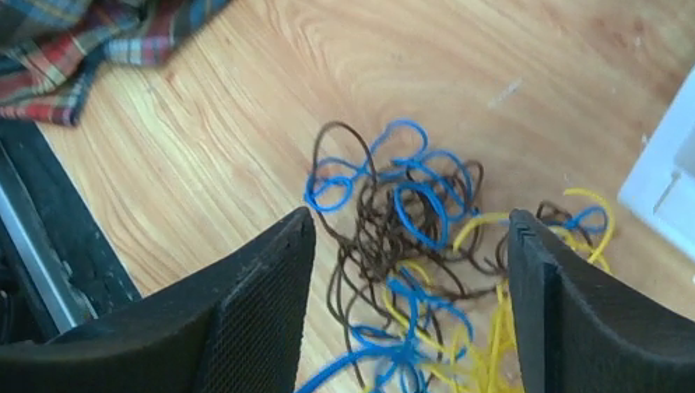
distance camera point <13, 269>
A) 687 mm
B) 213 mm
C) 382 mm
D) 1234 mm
C) 382 mm
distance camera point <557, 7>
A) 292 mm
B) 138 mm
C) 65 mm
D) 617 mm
A) 292 mm
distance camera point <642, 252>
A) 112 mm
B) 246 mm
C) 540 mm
B) 246 mm
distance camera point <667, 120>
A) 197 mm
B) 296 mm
A) 197 mm
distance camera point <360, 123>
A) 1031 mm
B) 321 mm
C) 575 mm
B) 321 mm
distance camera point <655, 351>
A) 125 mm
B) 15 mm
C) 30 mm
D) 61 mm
D) 61 mm
